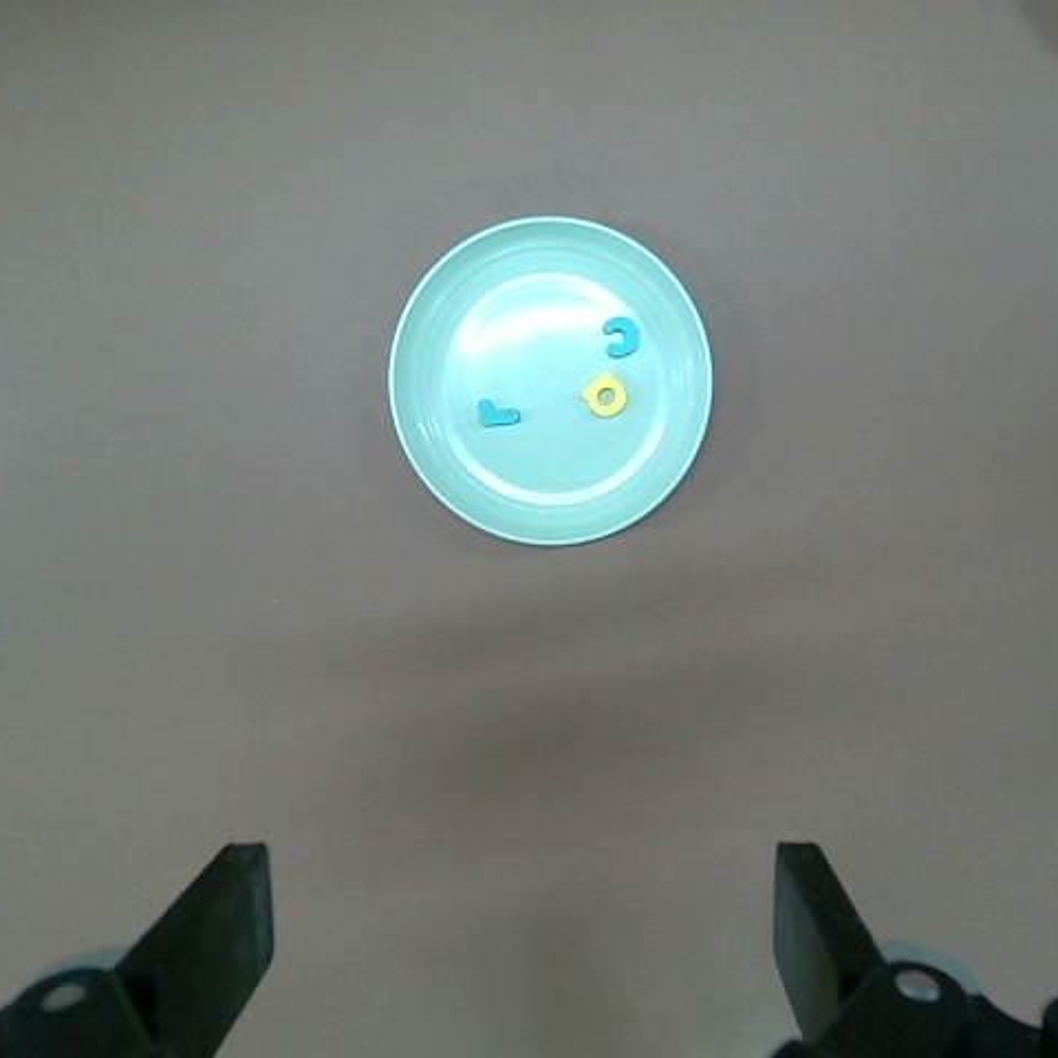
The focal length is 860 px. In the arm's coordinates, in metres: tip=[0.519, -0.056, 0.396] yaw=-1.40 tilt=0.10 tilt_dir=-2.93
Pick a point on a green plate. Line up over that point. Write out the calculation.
Green plate: at (541, 309)
Going straight down, the gripper lands at: (561, 524)
Gap right in the picture ≈ -0.010 m
Gap up in the picture ≈ 0.134 m
Picture right, in the arm's axes = (cos(yaw), sin(yaw)) = (cos(-1.40), sin(-1.40)) = (0.170, -0.985)
Picture up, in the arm's axes = (-sin(yaw), cos(yaw)) = (0.985, 0.170)
Move = gap right × picture right + gap up × picture up = -0.010 × (0.170, -0.985) + 0.134 × (0.985, 0.170) = (0.130, 0.033) m
New position = tip + move = (0.519, -0.056) + (0.130, 0.033) = (0.649, -0.023) m
Distance to move = √(0.130² + 0.033²) = 0.134 m
Lined up before moving (within 0.02 m)? 0.134 ≥ 0.02, so no
